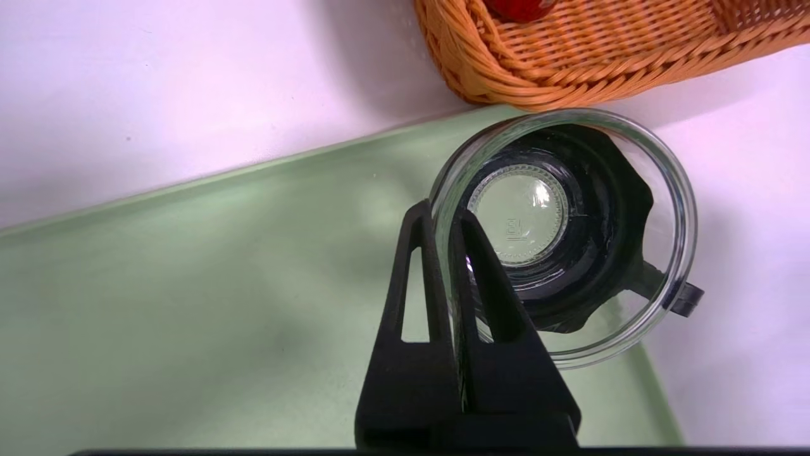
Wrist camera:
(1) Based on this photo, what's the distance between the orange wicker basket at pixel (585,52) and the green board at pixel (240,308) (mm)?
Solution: 270 mm
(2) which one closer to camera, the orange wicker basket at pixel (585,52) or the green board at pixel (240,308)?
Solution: the green board
